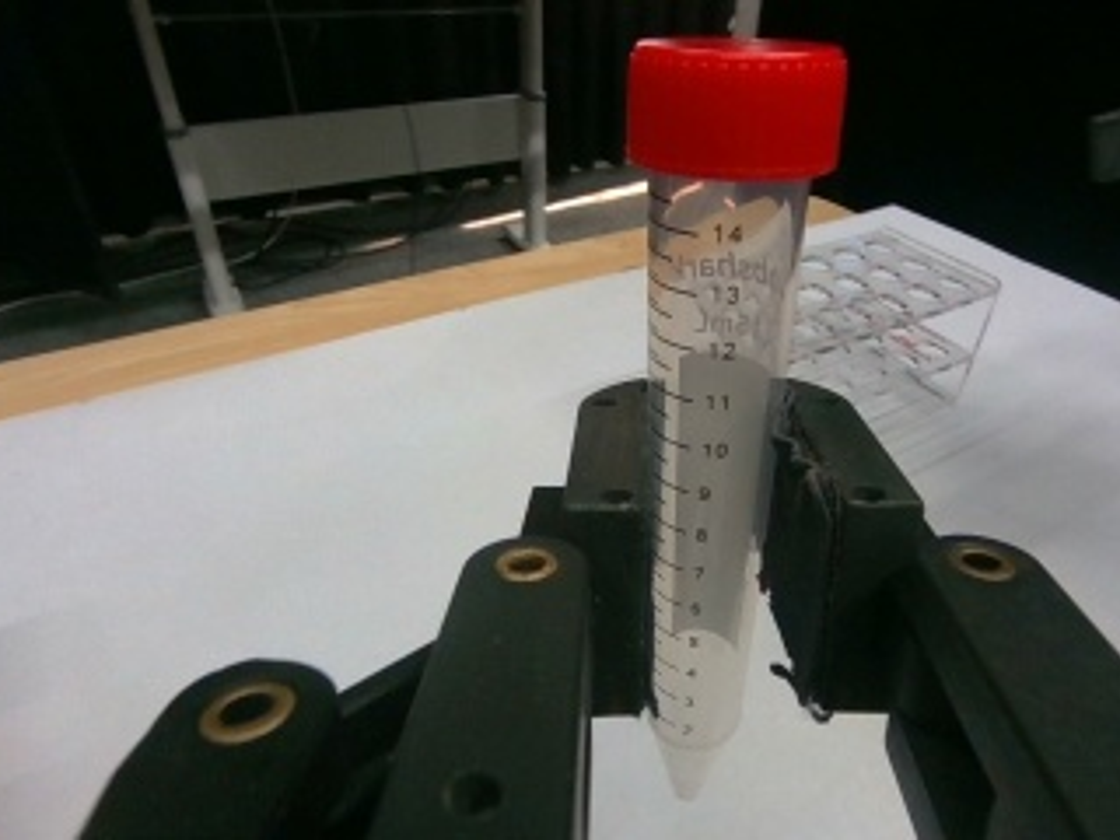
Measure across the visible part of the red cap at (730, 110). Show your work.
Actual size ≈ 2.0 cm
Endpoints: (628, 110), (841, 110)
Apparent size = 841 - 628 = 213 px
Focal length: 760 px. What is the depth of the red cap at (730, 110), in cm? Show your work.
Distance = focal length * actual size / apparent size = 760 * 2.0 / 213 = 7.1 cm
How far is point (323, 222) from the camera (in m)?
2.051
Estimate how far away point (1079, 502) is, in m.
0.352
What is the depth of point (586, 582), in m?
0.069
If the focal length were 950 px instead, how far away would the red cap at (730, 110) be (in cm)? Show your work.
Distance = focal length * actual size / apparent size = 950 * 2.0 / 213 = 8.9 cm
